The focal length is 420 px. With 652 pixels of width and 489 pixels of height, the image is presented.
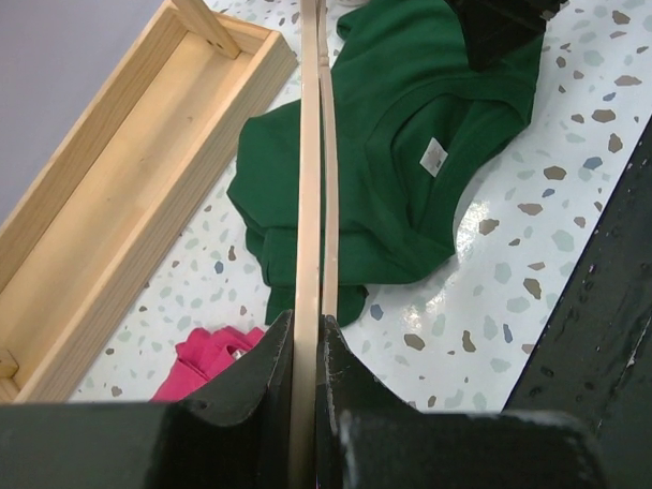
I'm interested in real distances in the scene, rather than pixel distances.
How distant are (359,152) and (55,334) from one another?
469 mm

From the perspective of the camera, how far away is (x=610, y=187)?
1.192 ft

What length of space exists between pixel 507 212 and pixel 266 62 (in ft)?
1.08

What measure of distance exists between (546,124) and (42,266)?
0.67 m

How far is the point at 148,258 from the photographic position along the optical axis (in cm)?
50.7

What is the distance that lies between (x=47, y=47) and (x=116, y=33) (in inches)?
4.31

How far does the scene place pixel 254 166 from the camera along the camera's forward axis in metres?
0.39

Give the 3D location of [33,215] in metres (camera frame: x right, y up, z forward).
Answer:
(-0.417, 0.042, 0.597)

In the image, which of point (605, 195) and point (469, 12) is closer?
point (469, 12)

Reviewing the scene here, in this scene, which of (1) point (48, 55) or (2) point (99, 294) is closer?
(2) point (99, 294)

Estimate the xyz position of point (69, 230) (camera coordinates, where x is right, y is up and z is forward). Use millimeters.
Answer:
(-369, 21, 600)

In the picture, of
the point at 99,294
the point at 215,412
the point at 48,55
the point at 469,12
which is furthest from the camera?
the point at 48,55

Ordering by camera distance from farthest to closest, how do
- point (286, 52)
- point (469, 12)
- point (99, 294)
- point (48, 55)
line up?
point (48, 55), point (286, 52), point (99, 294), point (469, 12)

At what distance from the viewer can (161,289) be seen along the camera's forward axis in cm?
51.2

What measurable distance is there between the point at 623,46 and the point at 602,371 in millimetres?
310

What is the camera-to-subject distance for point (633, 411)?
307 millimetres

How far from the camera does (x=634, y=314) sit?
0.33m

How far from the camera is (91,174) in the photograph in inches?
24.40

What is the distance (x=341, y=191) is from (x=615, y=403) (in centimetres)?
26.9

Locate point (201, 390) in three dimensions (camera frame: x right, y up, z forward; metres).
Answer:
(-0.024, -0.028, 0.079)

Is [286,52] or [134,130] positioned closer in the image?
[286,52]

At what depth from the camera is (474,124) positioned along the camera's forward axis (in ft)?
1.27

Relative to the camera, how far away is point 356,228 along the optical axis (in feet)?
1.12
